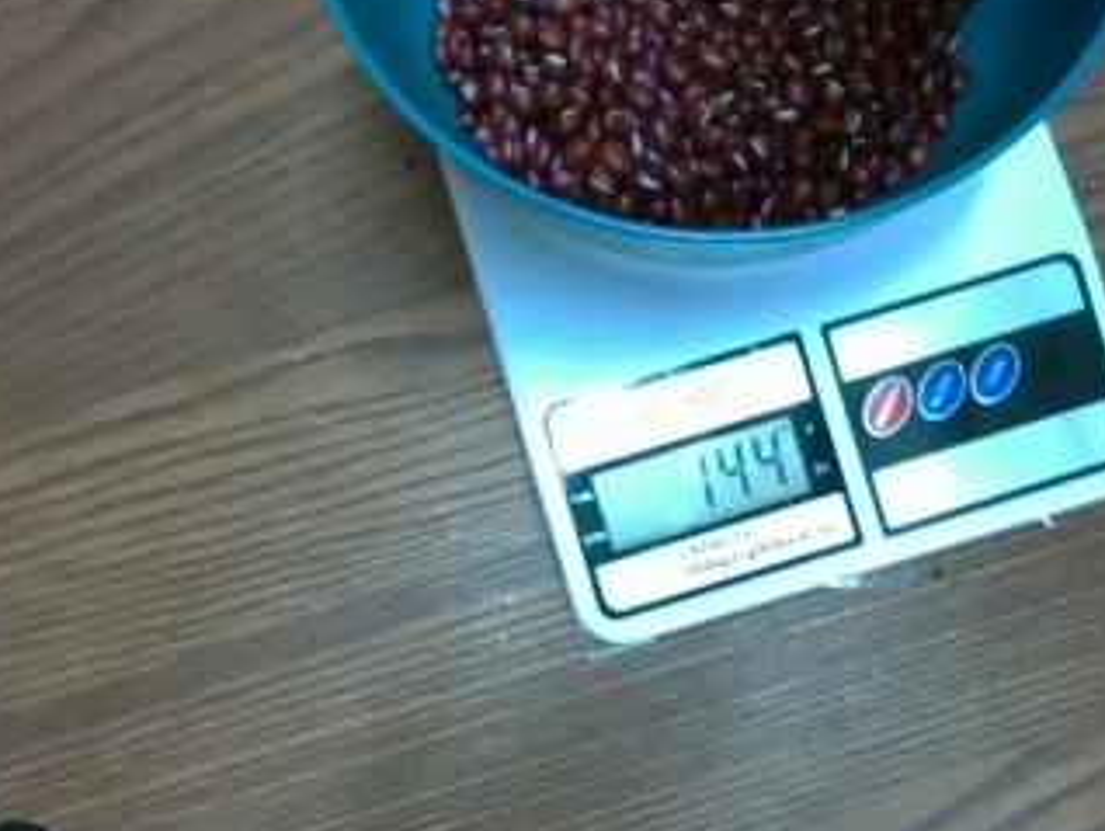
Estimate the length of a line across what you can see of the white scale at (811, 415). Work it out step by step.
Real size ~ 15.1 cm
Opposite edges: (520, 410), (1089, 240)
Size in the image = sqrt((1089 - 520)**2 + (410 - 240)**2) = 594 px
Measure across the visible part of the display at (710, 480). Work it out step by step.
Real size ~ 5.2 cm
Opposite edges: (602, 515), (800, 452)
Size in the image = sqrt((800 - 602)**2 + (515 - 452)**2) = 208 px
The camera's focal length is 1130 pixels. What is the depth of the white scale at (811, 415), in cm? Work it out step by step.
Depth = focal length * real size / size in the image = 1130 * 15.1 / 594 = 28.7 cm
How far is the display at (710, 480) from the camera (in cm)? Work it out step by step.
Depth = focal length * real size / size in the image = 1130 * 5.2 / 208 = 28.2 cm
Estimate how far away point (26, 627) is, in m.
0.30
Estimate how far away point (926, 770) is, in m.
0.29
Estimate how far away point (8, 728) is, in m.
0.29
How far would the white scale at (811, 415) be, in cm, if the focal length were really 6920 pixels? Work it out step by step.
Depth = focal length * real size / size in the image = 6920 * 15.1 / 594 = 175.9 cm
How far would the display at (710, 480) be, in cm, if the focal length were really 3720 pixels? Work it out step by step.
Depth = focal length * real size / size in the image = 3720 * 5.2 / 208 = 93.0 cm
